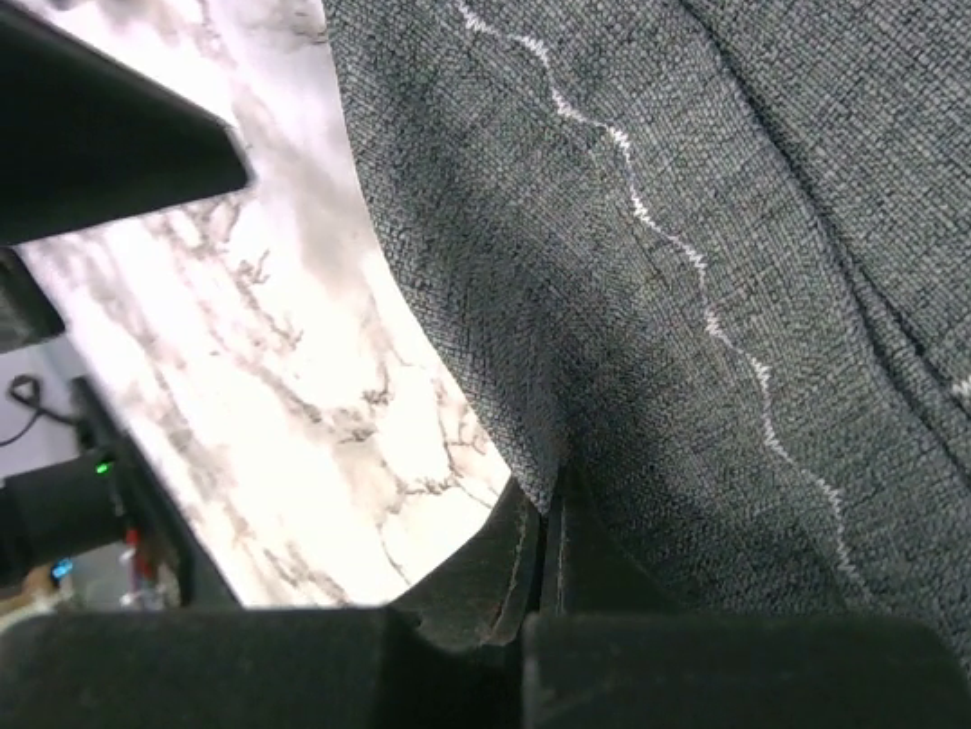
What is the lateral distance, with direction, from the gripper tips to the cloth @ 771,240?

right 33 millimeters

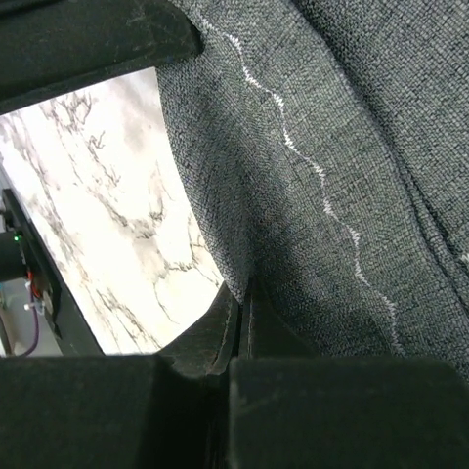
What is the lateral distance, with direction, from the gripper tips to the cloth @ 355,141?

right 31 millimeters

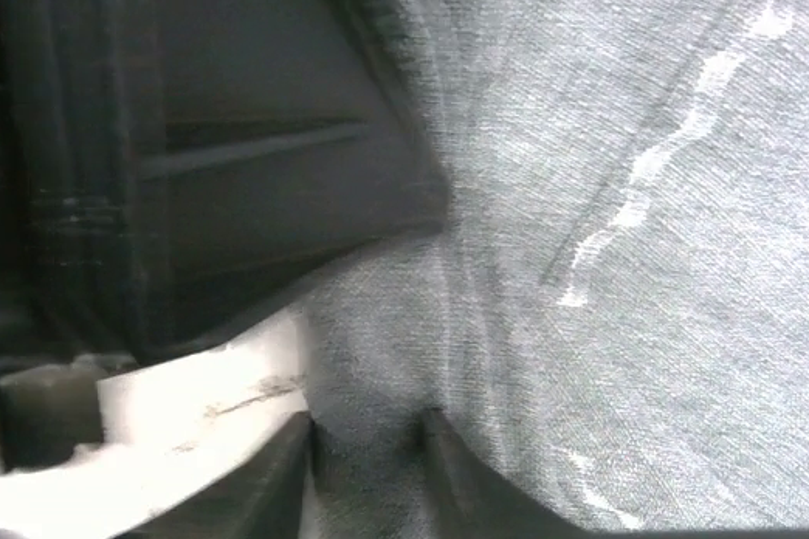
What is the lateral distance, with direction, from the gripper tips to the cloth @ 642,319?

right 67 millimeters

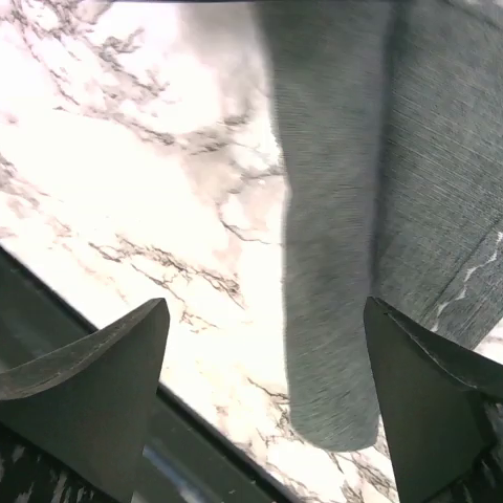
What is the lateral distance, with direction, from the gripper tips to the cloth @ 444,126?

right 77 millimeters

